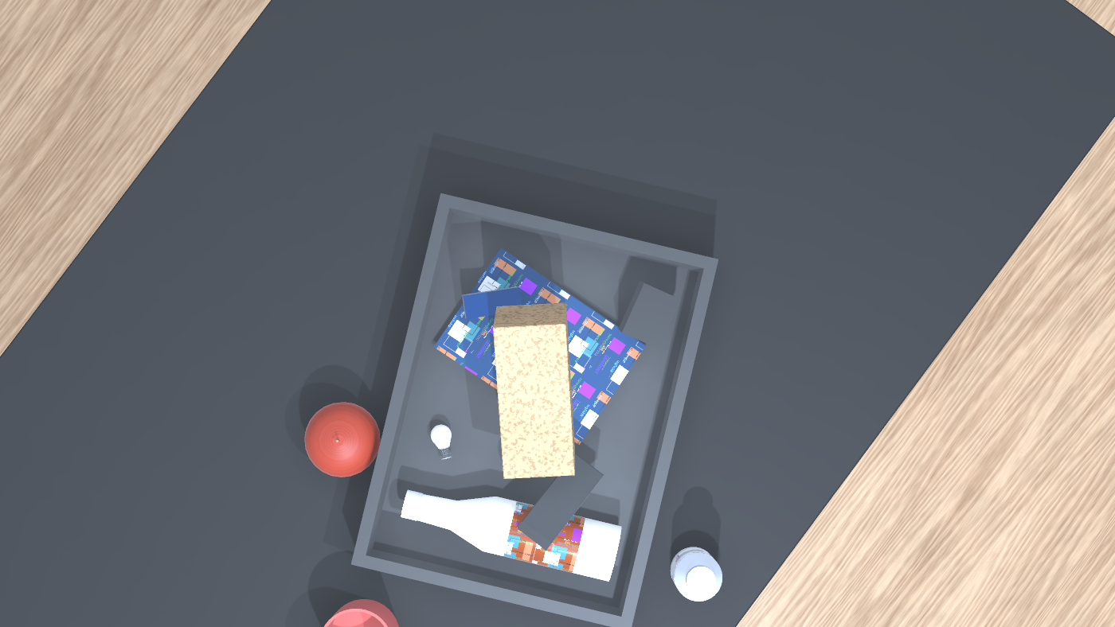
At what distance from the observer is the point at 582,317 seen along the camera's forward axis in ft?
6.580

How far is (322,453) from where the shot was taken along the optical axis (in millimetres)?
1945

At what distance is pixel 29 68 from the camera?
2735 mm

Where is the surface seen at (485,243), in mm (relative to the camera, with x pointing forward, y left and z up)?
(2018, 78, 76)

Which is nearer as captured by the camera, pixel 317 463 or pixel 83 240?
pixel 317 463

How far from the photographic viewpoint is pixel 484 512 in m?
1.955

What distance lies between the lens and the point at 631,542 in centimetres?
200.7

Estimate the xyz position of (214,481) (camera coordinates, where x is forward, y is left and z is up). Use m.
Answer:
(2.012, 0.372, -0.183)

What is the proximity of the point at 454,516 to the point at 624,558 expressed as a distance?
193 mm

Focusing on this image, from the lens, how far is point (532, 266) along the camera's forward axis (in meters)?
2.017

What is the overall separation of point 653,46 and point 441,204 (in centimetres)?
30.0

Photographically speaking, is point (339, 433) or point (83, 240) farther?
point (83, 240)

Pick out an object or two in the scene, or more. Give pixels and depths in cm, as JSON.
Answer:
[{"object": "bottle", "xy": [504, 538], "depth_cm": 194.9}]

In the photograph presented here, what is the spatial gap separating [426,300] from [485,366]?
0.110m

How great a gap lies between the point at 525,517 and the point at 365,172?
41.9cm

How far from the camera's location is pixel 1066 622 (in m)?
2.709

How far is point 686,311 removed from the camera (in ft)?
6.613
